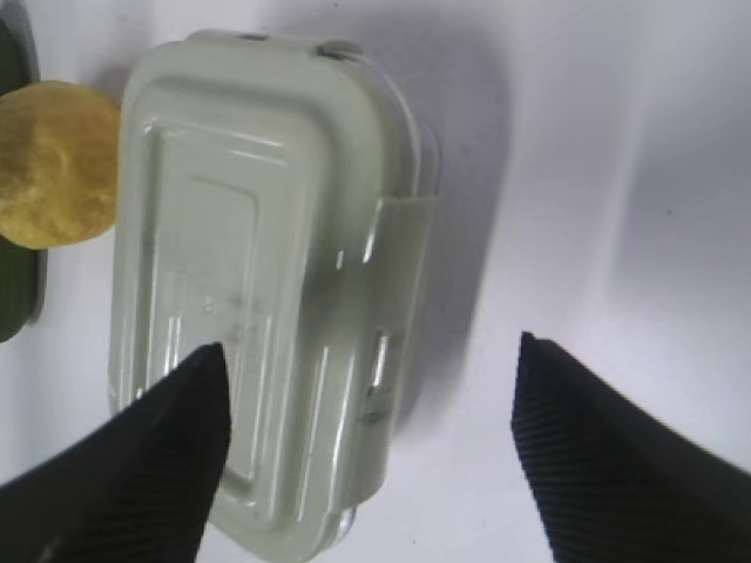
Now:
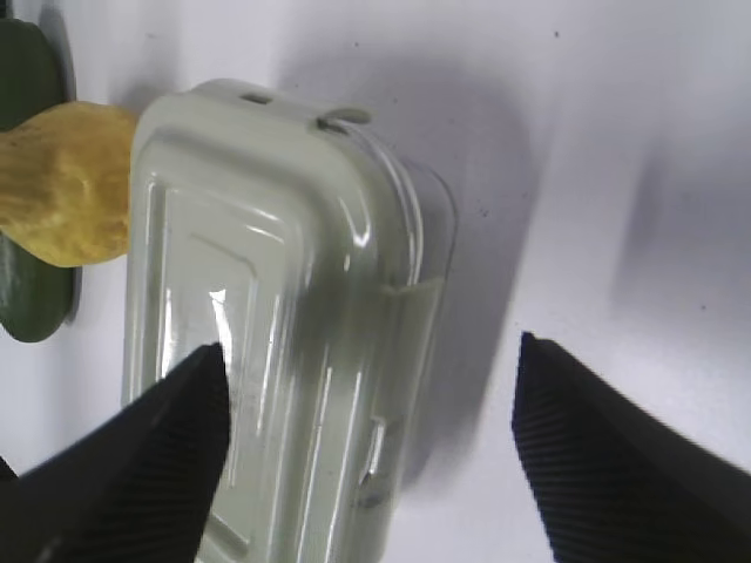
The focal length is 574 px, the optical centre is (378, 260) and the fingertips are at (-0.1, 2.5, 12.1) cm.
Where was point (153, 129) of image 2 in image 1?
[147, 79]
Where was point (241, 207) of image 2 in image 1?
[245, 138]
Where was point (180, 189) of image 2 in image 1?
[179, 131]
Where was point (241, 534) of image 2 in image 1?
[243, 471]
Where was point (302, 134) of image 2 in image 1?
[304, 61]
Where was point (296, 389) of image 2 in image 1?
[303, 308]
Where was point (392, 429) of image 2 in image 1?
[394, 342]
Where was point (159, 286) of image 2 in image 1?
[154, 236]
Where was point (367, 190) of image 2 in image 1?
[372, 106]
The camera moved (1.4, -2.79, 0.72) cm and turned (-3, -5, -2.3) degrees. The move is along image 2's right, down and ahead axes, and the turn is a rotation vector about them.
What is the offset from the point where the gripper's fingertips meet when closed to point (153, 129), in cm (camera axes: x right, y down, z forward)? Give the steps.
In image 1: (147, 79)
Lens distortion: small
Without the rotation = (147, 79) rotated by (3, 5, 2.3) degrees = (208, 43)
Disparity in y = 43 - 129 = -86 px
Pixels from centre = 43 - 260 = -217 px
Depth = (focal length * move down - pixels from centre * move ahead) / disparity = (574 * (-2.79) - (-217) * 0.72) / (-86) = (-1601.46 - (-156.24)) / (-86) = -1445.22 / (-86) = 16.8 cm
Right of the camera = (x - centre x) * depth / focal length = (153 - 378) * 16.8 / 574 = -6.6 cm
Down from the camera = (y - centre y) * depth / focal length = (129 - 260) * 16.8 / 574 = -3.8 cm
From the fingertips = (right, down, depth) - fingertips = (-6.6, -3.8, 16.8) - (-0.1, 2.5, 12.1) = (-6.5, -6.3, 4.7) cm
Between the fingers? no
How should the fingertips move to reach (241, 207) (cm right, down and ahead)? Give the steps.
In image 1: (245, 138)
Lens distortion: small
Without the rotation = (245, 138) rotated by (3, 5, 2.3) degrees = (301, 104)
Disparity in y = 104 - 207 = -103 px
Pixels from centre = 104 - 260 = -156 px
Depth = (focal length * move down - pixels from centre * move ahead) / disparity = (574 * (-2.79) - (-156) * 0.72) / (-103) = (-1601.46 - (-112.32)) / (-103) = -1489.14 / (-103) = 14.5 cm
Right of the camera = (x - centre x) * depth / focal length = (241 - 378) * 14.5 / 574 = -3.5 cm
Down from the camera = (y - centre y) * depth / focal length = (207 - 260) * 14.5 / 574 = -1.3 cm
From the fingertips = (right, down, depth) - fingertips = (-3.5, -1.3, 14.5) - (-0.1, 2.5, 12.1) = (-3.4, -3.8, 2.4) cm
Between the fingers? no
